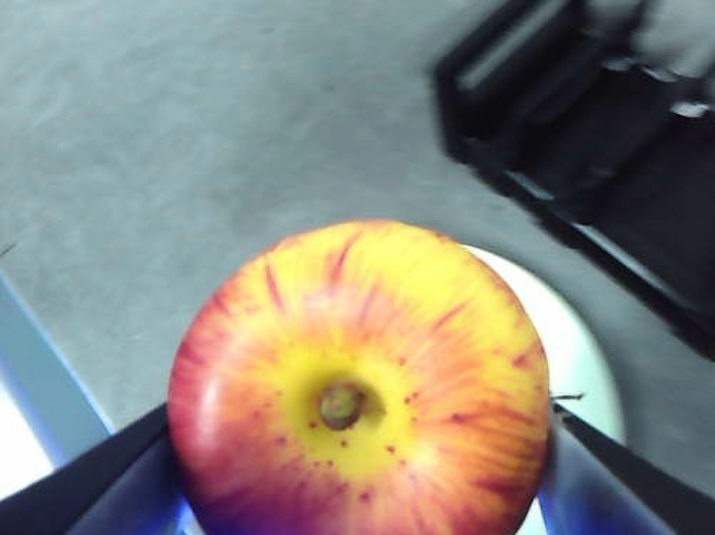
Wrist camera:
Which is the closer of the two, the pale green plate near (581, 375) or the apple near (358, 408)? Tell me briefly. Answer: The apple, I think.
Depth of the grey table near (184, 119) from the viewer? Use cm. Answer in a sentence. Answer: It's about 45.9 centimeters away.
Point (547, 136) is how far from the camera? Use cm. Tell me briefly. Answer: About 37.9 centimeters from the camera.
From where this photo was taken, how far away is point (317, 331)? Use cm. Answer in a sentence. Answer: Point (317, 331) sits about 11.4 centimeters away.
